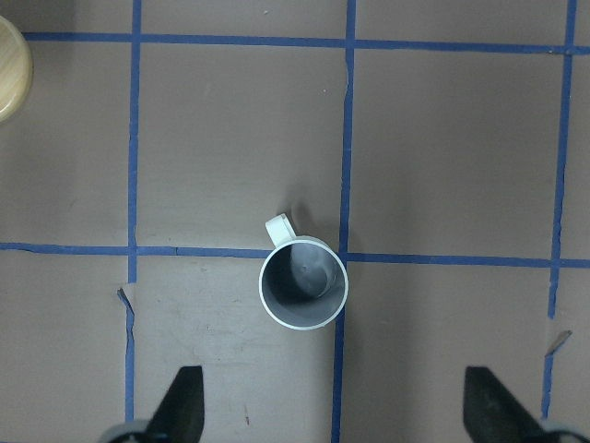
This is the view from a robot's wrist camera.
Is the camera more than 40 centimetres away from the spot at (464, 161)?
Yes.
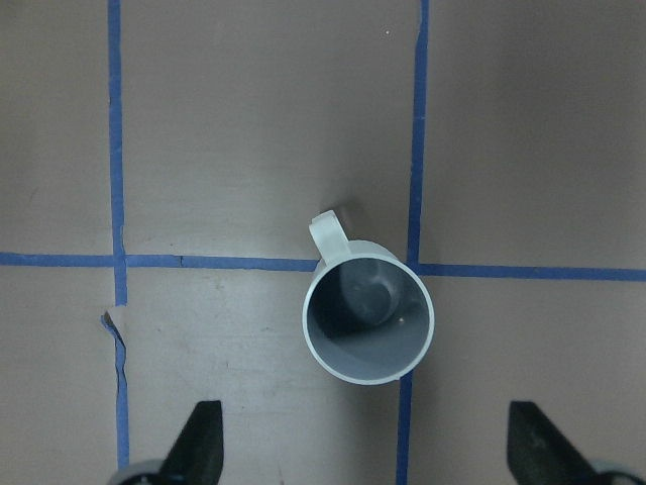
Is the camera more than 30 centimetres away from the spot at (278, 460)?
Yes.
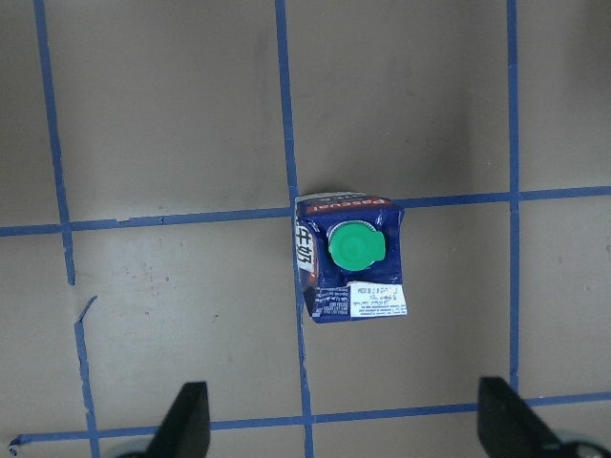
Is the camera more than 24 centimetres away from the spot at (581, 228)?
Yes.
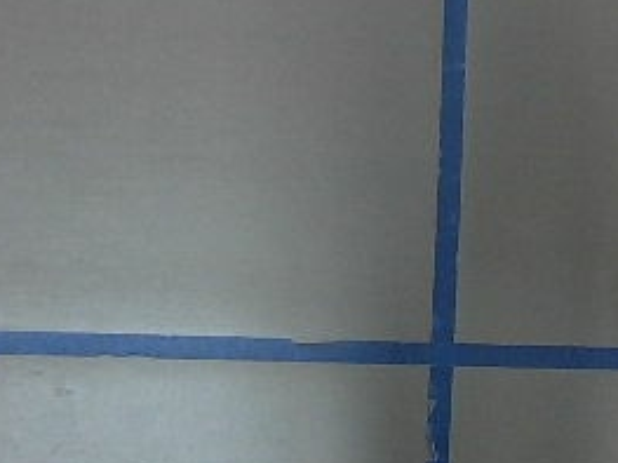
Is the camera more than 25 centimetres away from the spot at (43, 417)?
Yes.
